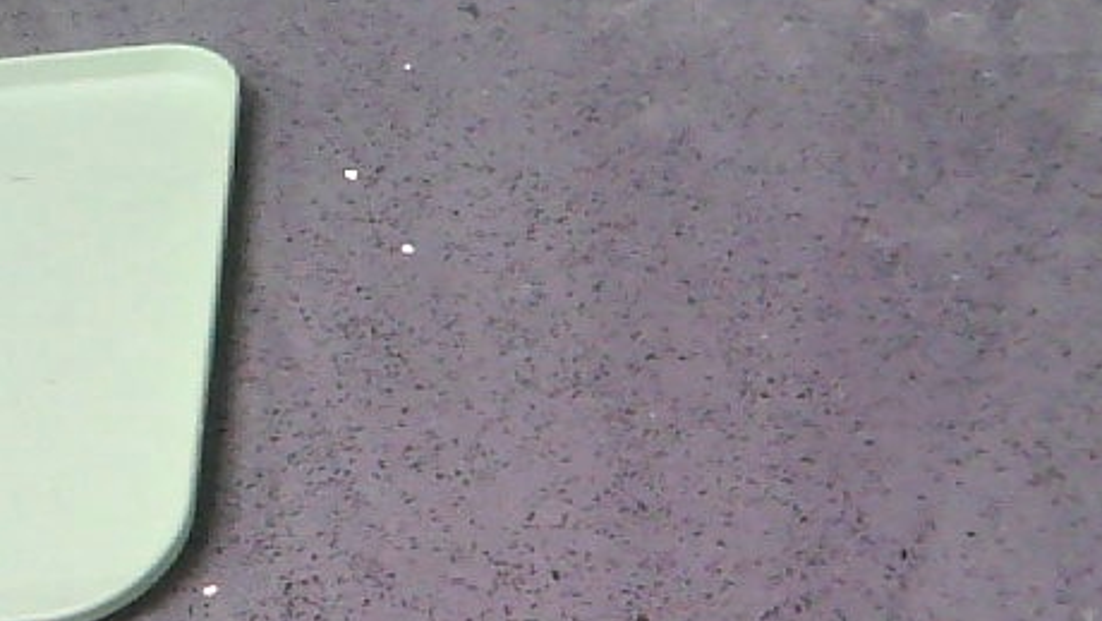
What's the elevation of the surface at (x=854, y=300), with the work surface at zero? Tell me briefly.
Relative to the work surface, the height of the surface at (x=854, y=300) is 0.0 centimetres.
